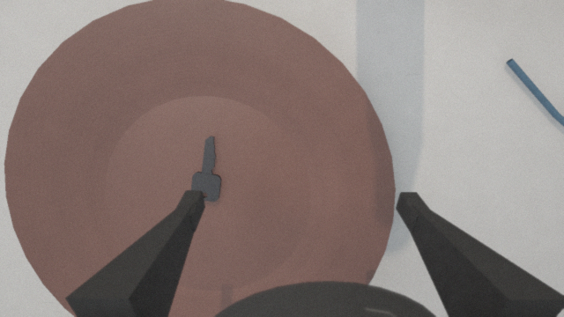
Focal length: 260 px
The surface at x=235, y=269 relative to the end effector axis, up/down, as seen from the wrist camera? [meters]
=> down: 0.092
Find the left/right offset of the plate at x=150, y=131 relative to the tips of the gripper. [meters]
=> left: 0.098
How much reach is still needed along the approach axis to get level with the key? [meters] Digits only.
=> 0.053
